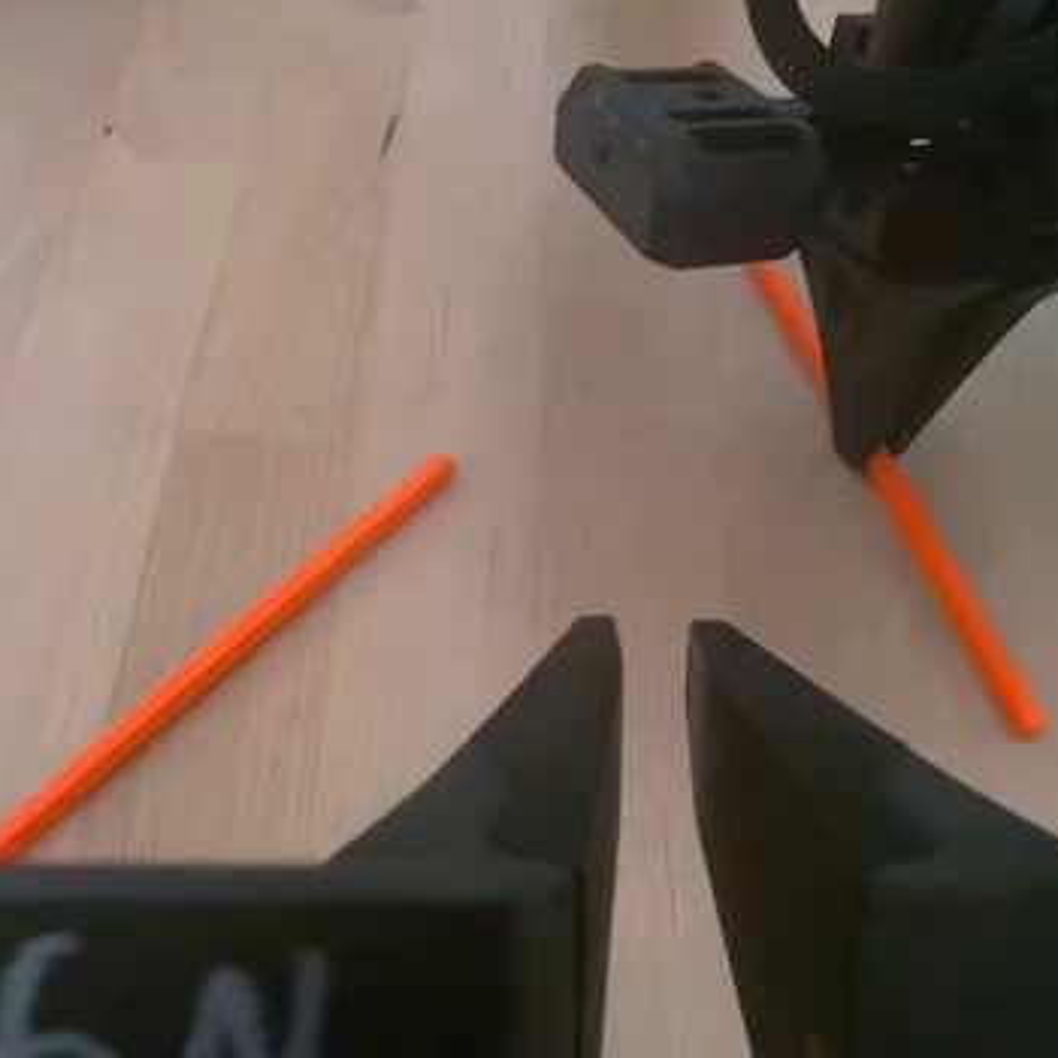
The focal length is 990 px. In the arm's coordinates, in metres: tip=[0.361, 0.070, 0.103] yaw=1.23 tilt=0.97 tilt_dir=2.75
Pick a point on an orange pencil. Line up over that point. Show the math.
Orange pencil: pixel (110, 751)
Where the gripper would land: (583, 912)
Error right in the picture ≈ -0.101 m
Error up in the picture ≈ 0.029 m
Picture right, in the arm's axes = (cos(yaw), sin(yaw)) = (cos(1.23), sin(1.23)) = (0.334, 0.942)
Picture up, in the arm's axes = (-sin(yaw), cos(yaw)) = (-0.942, 0.334)
Move = error right · picture right + error up · picture up = -0.101 · (0.334, 0.942) + 0.029 · (-0.942, 0.334) = (-0.061, -0.085) m
New position = tip + move = (0.361, 0.070) + (-0.061, -0.085) = (0.300, -0.015) m
Distance to move = √((-0.061)² + (-0.085)²) = 0.105 m
Already lined up (within 0.02 m)? 0.105 ≥ 0.02, so no
